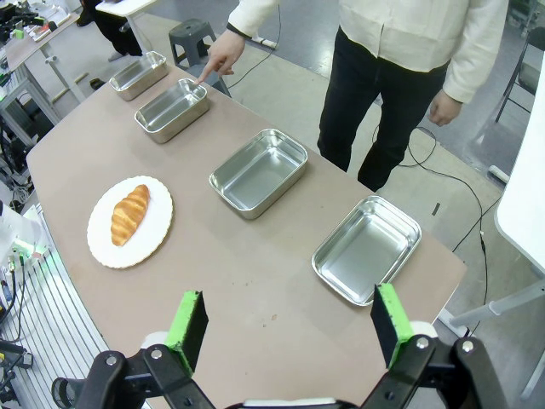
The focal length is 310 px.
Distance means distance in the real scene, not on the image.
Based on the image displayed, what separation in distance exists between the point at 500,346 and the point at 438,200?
0.858 m

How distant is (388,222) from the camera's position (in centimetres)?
54.0

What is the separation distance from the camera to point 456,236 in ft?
4.641

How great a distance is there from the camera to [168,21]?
112.69 inches

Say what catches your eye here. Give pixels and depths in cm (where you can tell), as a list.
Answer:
- container (171, 110)
- bread (130, 216): 60.2 cm
- plate (111, 252): 59.9 cm

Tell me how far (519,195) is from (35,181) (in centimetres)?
134.4

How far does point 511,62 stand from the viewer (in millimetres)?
2007

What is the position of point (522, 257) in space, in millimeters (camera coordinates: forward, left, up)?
(1283, -1373, -260)

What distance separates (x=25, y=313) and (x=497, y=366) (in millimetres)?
1929

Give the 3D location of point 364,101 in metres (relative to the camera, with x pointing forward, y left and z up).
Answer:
(0.958, -0.305, 0.364)

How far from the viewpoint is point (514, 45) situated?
7.015 feet

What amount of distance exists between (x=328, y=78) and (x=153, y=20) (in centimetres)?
238.4

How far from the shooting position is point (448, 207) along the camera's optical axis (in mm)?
1497

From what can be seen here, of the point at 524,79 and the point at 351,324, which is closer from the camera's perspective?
the point at 351,324

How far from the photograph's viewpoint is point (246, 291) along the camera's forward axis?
0.540 meters

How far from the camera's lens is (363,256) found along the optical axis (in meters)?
0.541

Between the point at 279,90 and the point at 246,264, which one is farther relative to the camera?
the point at 279,90
